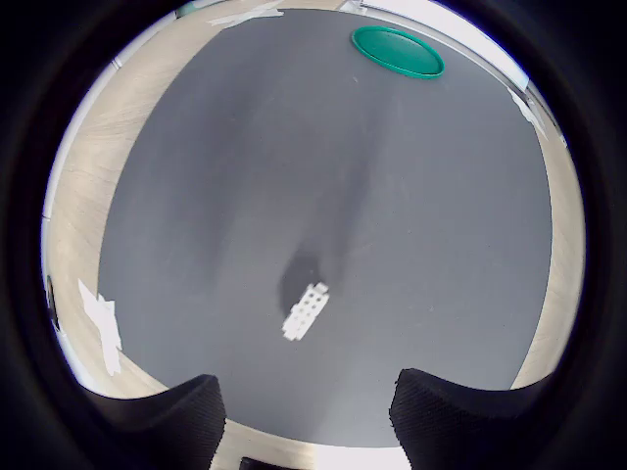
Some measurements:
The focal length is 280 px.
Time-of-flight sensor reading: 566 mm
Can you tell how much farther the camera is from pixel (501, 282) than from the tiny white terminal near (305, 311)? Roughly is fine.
21mm
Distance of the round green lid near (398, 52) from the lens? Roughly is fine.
165mm
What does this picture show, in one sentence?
It shows a wide-angle view past two dark gripper fingers of a grey mat holding a small white perforated piece and a round green lid-like object.
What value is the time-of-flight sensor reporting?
566 mm
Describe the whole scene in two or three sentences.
A dark grey mat is laid on a light wooden surface, with pieces of white tape at its edges. A small white piece with rows of holes lies on the mat, and a round green lid or shallow dish sits near the far edge. Two dark gripper fingers reach in from the bottom of the view.
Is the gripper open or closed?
It is open.
